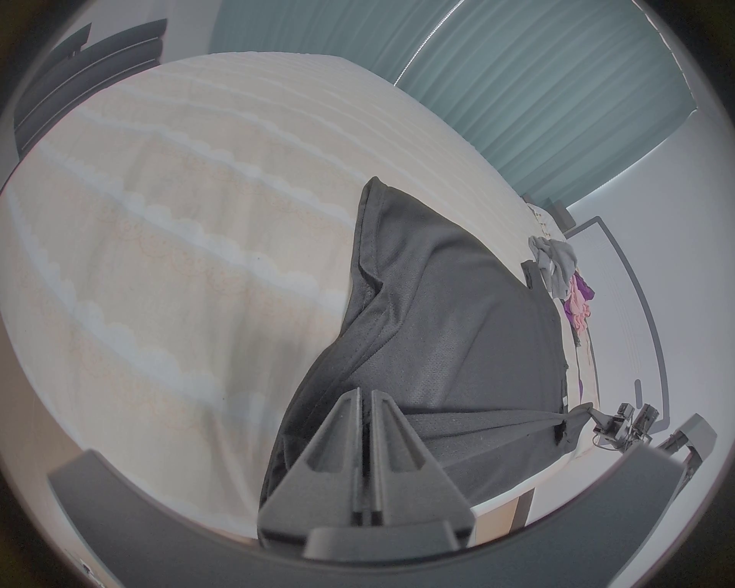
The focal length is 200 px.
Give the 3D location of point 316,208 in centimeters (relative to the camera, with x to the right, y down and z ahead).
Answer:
(-4.2, -7.2, 15.6)

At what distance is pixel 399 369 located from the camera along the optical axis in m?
0.129

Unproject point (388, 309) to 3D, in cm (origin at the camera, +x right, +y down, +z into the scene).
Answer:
(1.5, 1.0, 13.5)

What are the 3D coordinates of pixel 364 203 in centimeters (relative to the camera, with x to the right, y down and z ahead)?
(-0.3, -8.8, 18.2)

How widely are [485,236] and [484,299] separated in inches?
6.92

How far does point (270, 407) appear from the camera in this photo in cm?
8.9

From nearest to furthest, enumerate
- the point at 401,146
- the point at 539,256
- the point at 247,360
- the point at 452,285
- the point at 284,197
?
the point at 247,360
the point at 284,197
the point at 452,285
the point at 401,146
the point at 539,256

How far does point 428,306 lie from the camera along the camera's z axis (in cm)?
16.6

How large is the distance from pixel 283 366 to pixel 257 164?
0.168 metres

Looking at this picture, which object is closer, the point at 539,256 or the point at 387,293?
the point at 387,293

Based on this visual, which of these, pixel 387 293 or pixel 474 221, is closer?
pixel 387 293

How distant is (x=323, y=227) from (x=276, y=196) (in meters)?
0.046

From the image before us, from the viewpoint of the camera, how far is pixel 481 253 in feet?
0.830

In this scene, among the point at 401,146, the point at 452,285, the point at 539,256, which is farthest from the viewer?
the point at 539,256

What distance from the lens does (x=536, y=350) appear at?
0.269 metres

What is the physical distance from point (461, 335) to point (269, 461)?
175 millimetres

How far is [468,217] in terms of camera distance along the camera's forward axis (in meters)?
0.317

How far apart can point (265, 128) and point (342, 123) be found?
13.0 centimetres

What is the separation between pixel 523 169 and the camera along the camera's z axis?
3.547 feet

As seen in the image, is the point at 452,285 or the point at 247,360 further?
the point at 452,285

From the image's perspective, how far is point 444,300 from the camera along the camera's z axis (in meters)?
0.180

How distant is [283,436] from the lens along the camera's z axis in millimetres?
84

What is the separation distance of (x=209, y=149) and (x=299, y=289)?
6.25 inches
